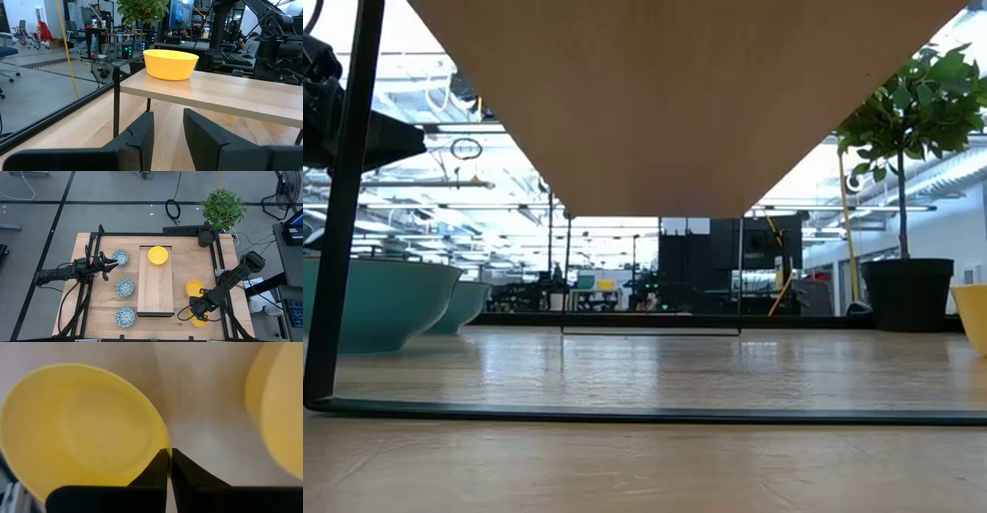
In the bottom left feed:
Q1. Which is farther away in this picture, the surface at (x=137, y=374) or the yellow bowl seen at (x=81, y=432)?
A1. The yellow bowl seen at (x=81, y=432).

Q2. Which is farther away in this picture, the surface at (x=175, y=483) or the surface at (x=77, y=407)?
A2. The surface at (x=77, y=407).

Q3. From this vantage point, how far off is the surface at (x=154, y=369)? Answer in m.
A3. Approximately 0.118 m.

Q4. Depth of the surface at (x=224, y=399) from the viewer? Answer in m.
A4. Approximately 0.123 m.

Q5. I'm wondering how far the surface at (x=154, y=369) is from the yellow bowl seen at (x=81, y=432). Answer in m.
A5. Approximately 0.090 m.

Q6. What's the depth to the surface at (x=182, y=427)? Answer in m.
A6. Approximately 0.135 m.

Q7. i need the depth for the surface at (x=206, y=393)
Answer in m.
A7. Approximately 0.122 m.

